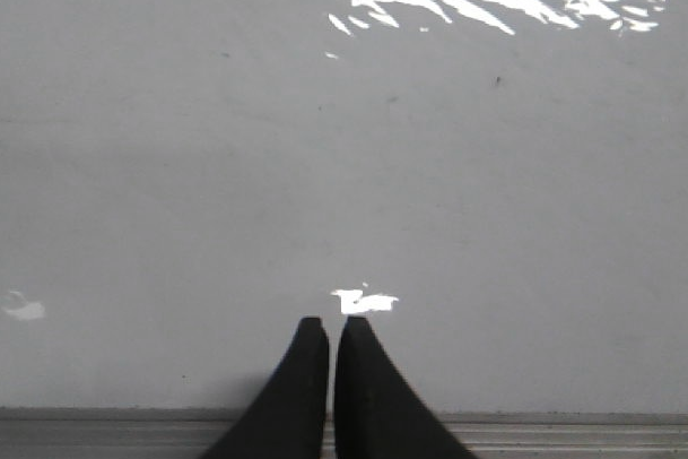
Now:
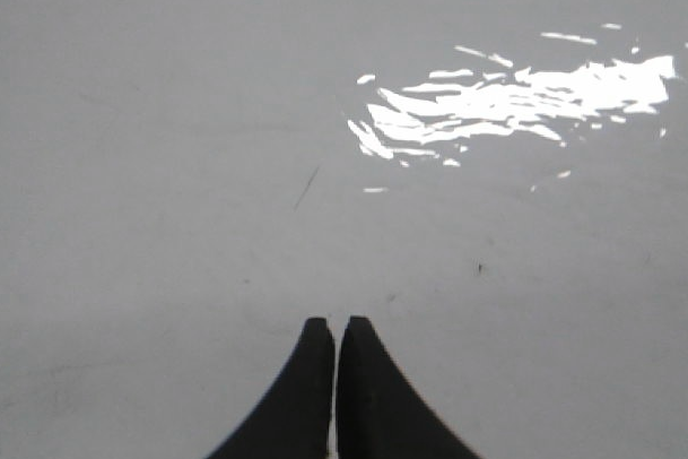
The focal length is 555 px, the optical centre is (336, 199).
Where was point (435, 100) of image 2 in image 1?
out of view
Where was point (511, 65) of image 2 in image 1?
out of view
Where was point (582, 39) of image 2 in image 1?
out of view
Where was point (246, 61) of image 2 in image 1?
out of view
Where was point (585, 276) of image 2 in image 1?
[610, 105]
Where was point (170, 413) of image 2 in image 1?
[127, 187]
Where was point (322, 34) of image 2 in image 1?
out of view
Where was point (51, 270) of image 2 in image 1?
out of view
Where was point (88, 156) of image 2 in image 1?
out of view
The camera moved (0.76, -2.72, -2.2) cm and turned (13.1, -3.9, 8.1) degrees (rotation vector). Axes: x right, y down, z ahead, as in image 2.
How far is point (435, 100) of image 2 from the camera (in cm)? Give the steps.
Match in image 1: out of view, so can't triangulate
Estimated depth ~ 20.5 cm
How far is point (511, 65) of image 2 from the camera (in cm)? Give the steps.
Match in image 1: out of view, so can't triangulate
Estimated depth ~ 20.8 cm
